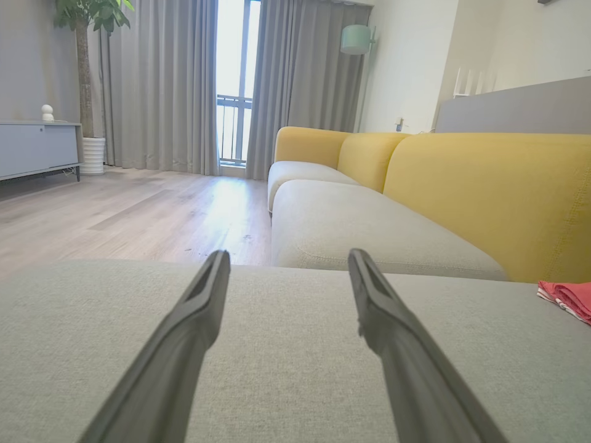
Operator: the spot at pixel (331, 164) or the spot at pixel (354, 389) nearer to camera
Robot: the spot at pixel (354, 389)
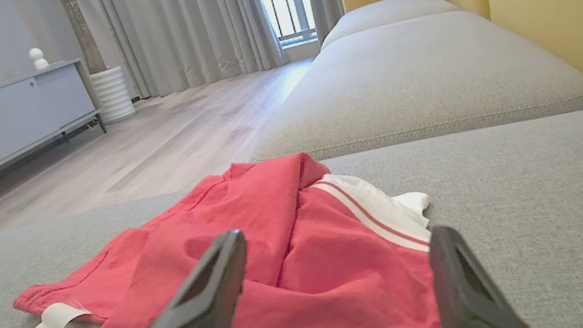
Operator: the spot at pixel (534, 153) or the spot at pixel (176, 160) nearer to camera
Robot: the spot at pixel (534, 153)
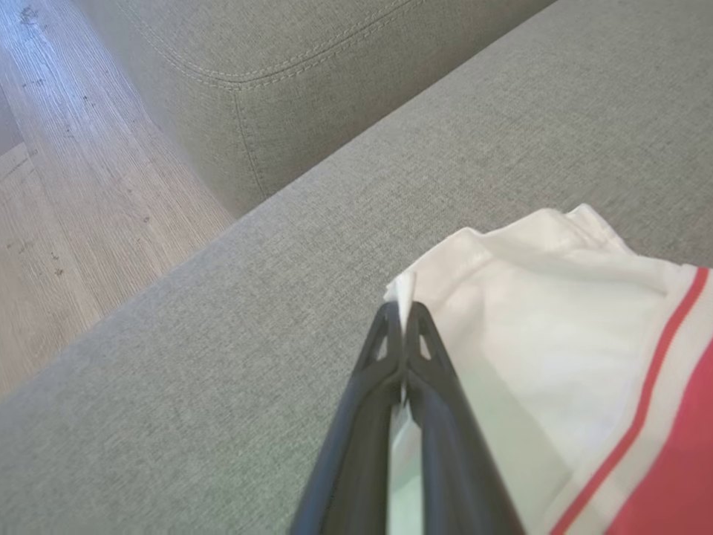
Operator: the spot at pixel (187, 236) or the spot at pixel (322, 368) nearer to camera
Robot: the spot at pixel (322, 368)
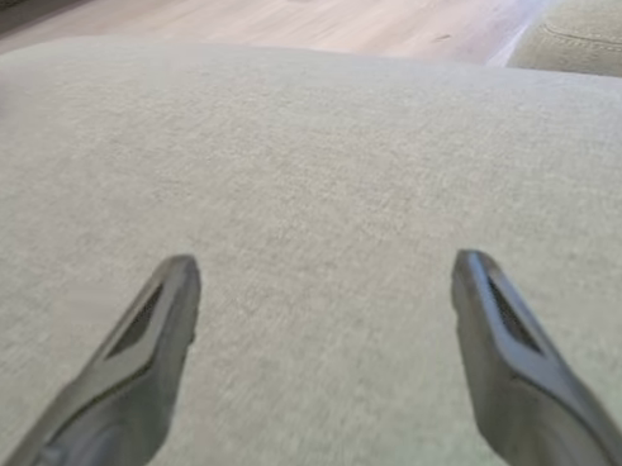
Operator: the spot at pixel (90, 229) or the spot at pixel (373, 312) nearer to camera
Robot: the spot at pixel (373, 312)
